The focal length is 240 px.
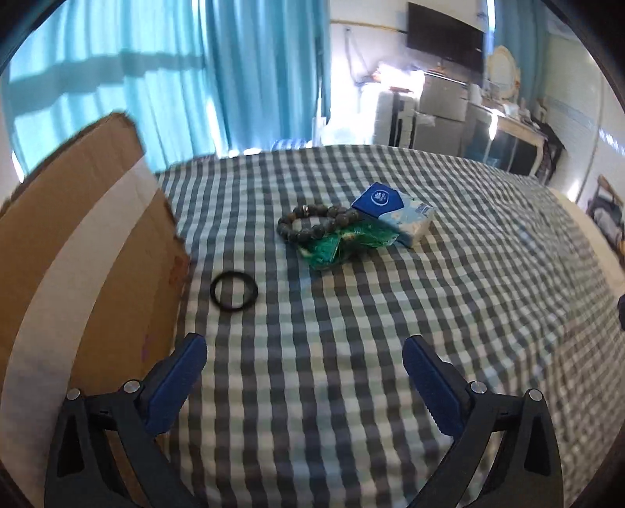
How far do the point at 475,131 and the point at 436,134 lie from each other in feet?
1.92

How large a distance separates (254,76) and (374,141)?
3.337ft

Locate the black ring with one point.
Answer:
(233, 291)

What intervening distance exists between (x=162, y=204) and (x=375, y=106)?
1464 millimetres

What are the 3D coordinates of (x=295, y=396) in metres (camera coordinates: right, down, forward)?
(-0.005, 0.074, 0.126)

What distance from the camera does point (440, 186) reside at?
0.27m

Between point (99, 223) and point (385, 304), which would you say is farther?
point (385, 304)

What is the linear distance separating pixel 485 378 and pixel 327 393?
112 mm

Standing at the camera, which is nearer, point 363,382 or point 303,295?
point 363,382

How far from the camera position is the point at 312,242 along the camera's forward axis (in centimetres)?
18.3

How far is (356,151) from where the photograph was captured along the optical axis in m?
0.29

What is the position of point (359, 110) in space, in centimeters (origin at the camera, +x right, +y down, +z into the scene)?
(40.3, -113.5, 143.8)

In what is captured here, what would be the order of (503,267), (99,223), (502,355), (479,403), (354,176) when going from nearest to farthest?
(479,403), (99,223), (502,355), (503,267), (354,176)

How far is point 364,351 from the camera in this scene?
0.14 meters

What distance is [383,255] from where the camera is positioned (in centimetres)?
19.4

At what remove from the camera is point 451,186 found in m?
0.26

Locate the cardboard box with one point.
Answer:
(78, 219)

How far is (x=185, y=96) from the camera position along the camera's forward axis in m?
1.11

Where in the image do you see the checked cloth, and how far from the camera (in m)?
(352, 313), 0.163 m

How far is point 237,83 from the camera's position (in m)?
1.38

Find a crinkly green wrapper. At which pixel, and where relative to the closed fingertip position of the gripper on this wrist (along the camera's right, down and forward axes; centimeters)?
[344,244], offset (3.1, -5.2, 5.0)

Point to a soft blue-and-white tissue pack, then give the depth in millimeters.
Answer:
[395, 213], 200 millimeters
